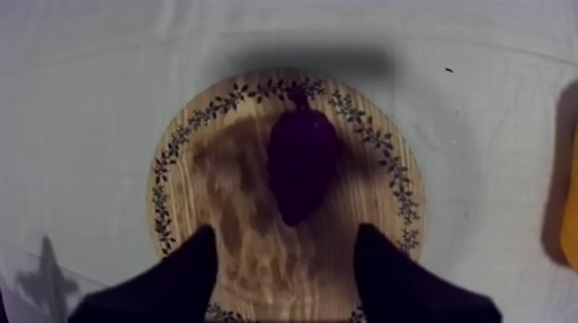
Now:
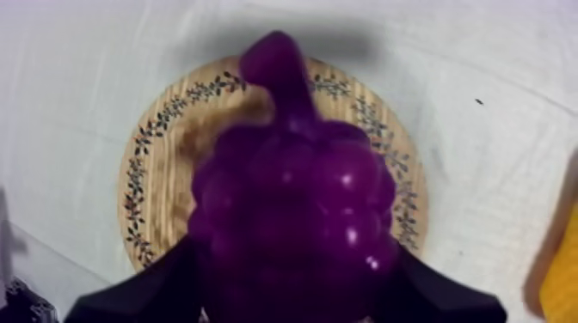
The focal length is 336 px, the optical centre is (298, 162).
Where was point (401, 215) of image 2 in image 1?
[397, 190]
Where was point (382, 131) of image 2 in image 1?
[361, 117]
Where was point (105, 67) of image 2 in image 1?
[117, 114]
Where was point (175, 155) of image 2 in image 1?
[190, 176]
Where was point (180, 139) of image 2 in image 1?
[191, 162]
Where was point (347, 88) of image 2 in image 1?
[321, 86]
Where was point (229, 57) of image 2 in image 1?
[217, 83]
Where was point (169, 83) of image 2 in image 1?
[172, 116]
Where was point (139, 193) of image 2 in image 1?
[166, 216]
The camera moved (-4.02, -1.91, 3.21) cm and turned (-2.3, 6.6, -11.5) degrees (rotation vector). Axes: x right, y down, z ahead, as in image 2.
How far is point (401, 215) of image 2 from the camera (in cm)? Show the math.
Same point in image 1: (397, 190)
Lens distortion: small
Without the rotation = (397, 190) rotated by (2.3, -6.6, 11.5) degrees = (350, 191)
Shift in x = 350 - 401 = -51 px
Pixels from centre = 350 - 298 = 52 px
Depth = (focal length * move right - pixels from centre * move ahead) / shift = (336 * (-4.02) - 52 * 3.21) / (-51) = (-1350.72 - 166.92) / (-51) = -1517.64 / (-51) = 29.8 cm
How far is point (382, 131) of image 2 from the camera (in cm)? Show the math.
Same point in image 1: (361, 117)
Lens distortion: small
Without the rotation = (361, 117) rotated by (2.3, -6.6, 11.5) degrees = (331, 114)
Shift in x = 331 - 382 = -51 px
Pixels from centre = 331 - 298 = 33 px
Depth = (focal length * move right - pixels from centre * move ahead) / shift = (336 * (-4.02) - 33 * 3.21) / (-51) = (-1350.72 - 105.93) / (-51) = -1456.65 / (-51) = 28.6 cm
